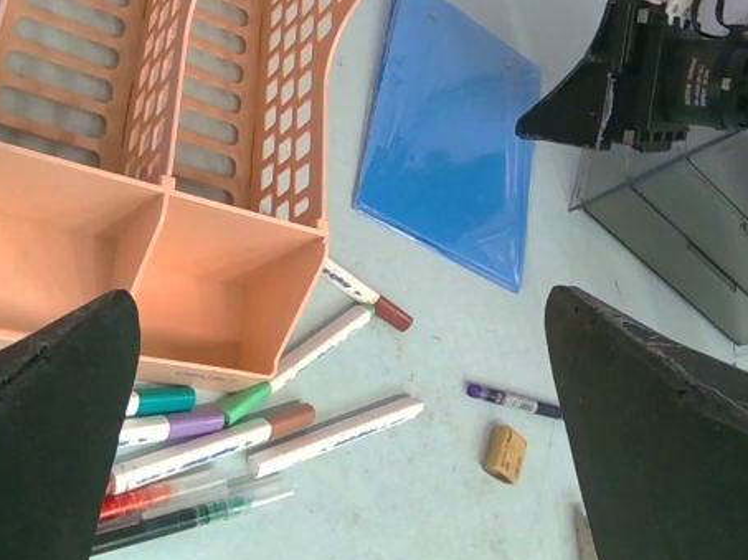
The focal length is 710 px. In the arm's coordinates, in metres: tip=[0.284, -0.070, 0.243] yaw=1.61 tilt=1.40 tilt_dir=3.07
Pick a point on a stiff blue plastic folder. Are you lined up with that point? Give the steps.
Stiff blue plastic folder: pixel (446, 161)
Going straight down, the gripper lands at: (61, 453)
Error right in the image ≈ 0.248 m
Error up in the image ≈ 0.239 m
Image right, in the arm's axes = (cos(yaw), sin(yaw)) = (cos(1.61), sin(1.61)) = (-0.039, 0.999)
Image up, in the arm's axes = (-sin(yaw), cos(yaw)) = (-0.999, -0.039)
Move = error right · image right + error up · image up = 0.248 · (-0.039, 0.999) + 0.239 · (-0.999, -0.039) = (-0.248, 0.238) m
Goal = tip + move = (0.284, -0.070) + (-0.248, 0.238) = (0.036, 0.168) m
Length of the move = √((-0.248)² + 0.238²) = 0.344 m
Lined up (within 0.02 m)? 0.344 ≥ 0.02, so no
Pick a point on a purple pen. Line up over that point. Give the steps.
Purple pen: pixel (479, 392)
Going straight down, the gripper lands at: (61, 453)
Error right in the image ≈ 0.266 m
Error up in the image ≈ 0.063 m
Image right, in the arm's axes = (cos(yaw), sin(yaw)) = (cos(1.61), sin(1.61)) = (-0.039, 0.999)
Image up, in the arm's axes = (-sin(yaw), cos(yaw)) = (-0.999, -0.039)
Move = error right · image right + error up · image up = 0.266 · (-0.039, 0.999) + 0.063 · (-0.999, -0.039) = (-0.073, 0.263) m
Goal = tip + move = (0.284, -0.070) + (-0.073, 0.263) = (0.211, 0.193) m
Length of the move = √((-0.073)² + 0.263²) = 0.273 m
Lined up already (within 0.02 m)? 0.273 ≥ 0.02, so no
